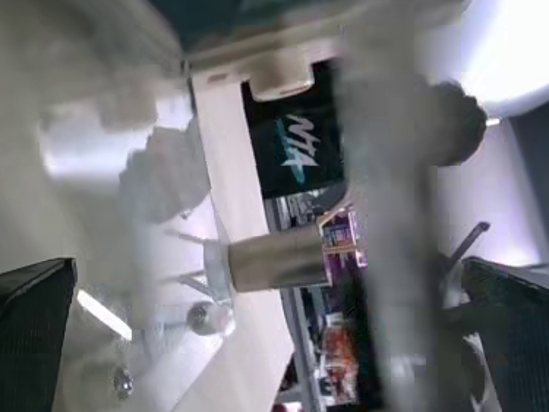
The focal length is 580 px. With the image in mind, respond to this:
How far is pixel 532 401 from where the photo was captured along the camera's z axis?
8.0cm

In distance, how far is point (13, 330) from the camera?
7.1 centimetres

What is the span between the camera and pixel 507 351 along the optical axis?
8.8 cm

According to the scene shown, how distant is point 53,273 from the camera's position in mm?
88

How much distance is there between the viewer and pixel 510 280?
0.09m

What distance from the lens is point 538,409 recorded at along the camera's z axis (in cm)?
7.8

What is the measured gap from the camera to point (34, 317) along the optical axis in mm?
79
